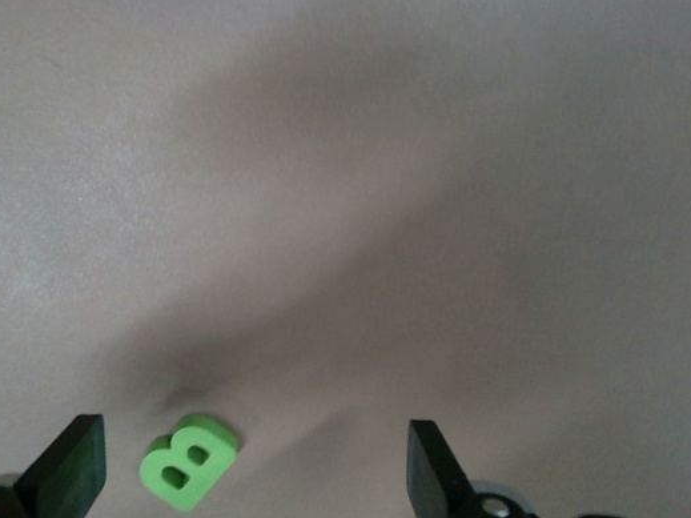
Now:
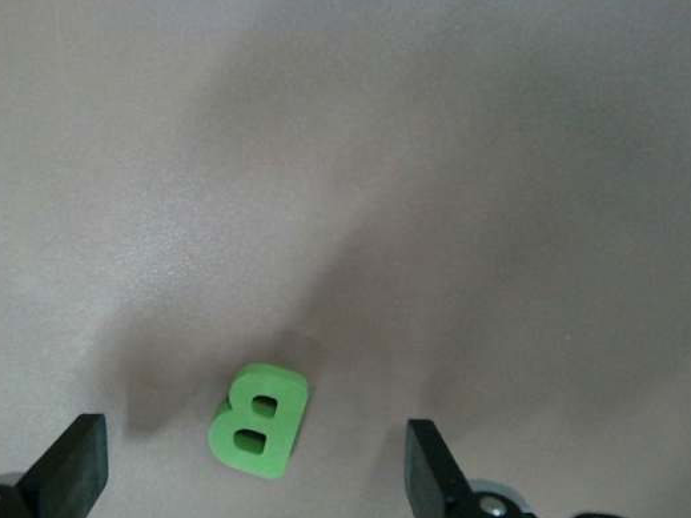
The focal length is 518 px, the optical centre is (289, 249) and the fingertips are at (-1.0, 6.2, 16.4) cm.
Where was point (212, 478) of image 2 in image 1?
[131, 495]
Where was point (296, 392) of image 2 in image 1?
[226, 452]
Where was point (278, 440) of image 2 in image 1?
[198, 483]
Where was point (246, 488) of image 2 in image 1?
[157, 510]
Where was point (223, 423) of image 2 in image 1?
[158, 457]
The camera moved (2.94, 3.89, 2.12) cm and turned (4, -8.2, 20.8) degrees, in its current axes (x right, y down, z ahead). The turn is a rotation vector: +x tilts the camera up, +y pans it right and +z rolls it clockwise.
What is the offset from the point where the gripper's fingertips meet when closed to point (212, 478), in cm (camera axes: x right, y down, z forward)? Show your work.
Match in image 1: (131, 495)
Lens distortion: small
Without the rotation = (131, 495) rotated by (-4, 8.2, -20.8) degrees = (308, 563)
Parallax in x = 308 - 212 = 96 px
Pixels from centre = 308 - 289 = 19 px
Depth = (focal length * move right - pixels from centre * move ahead) / parallax = (518 * 2.94 - 19 * 2.12) / 96 = (1522.92 - 40.28) / 96 = 1482.64 / 96 = 15.4 cm
Right of the camera = (x - centre x) * depth / focal length = (212 - 289) * 15.4 / 518 = -2.3 cm
Down from the camera = (y - centre y) * depth / focal length = (478 - 249) * 15.4 / 518 = 6.8 cm
Offset = (right, down, depth) - fingertips = (-2.3, 6.8, 15.4) - (-1.0, 6.2, 16.4) = (-1.3, 0.6, -1.0) cm
Between the fingers? yes
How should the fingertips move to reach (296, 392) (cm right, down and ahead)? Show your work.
Match in image 1: (226, 452)
Lens distortion: small
Without the rotation = (226, 452) rotated by (-4, 8.2, -20.8) degrees = (383, 491)
Parallax in y = 491 - 392 = 99 px
Pixels from centre = 491 - 249 = 242 px
Depth = (focal length * move down - pixels from centre * move ahead) / parallax = (518 * 3.89 - 242 * 2.12) / 99 = (2015.02 - 513.04) / 99 = 1501.98 / 99 = 15.2 cm
Right of the camera = (x - centre x) * depth / focal length = (296 - 289) * 15.2 / 518 = 0.2 cm
Down from the camera = (y - centre y) * depth / focal length = (392 - 249) * 15.2 / 518 = 4.2 cm
Offset = (right, down, depth) - fingertips = (0.2, 4.2, 15.2) - (-1.0, 6.2, 16.4) = (1.2, -2.0, -1.2) cm
Between the fingers? no
